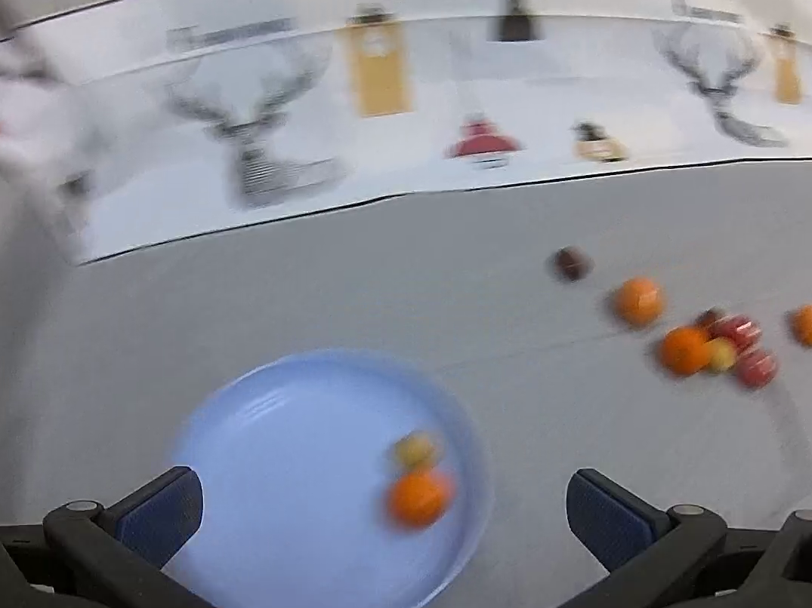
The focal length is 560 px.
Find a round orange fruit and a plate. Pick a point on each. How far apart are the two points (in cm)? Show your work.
Round orange fruit: pixel (419, 499), depth ≈ 31.2 cm
Plate: pixel (297, 540), depth ≈ 32.3 cm
Difference in the image plane ≈ 7.9 cm
Depth difference = 32.3 − 31.2 = 1.1 cm
Distance = √(difference in the image plane² + depth difference²) = √(7.9² + 1.1²) = 8.0 cm
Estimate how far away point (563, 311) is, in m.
0.440
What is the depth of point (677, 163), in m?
0.571
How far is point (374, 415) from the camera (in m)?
0.376
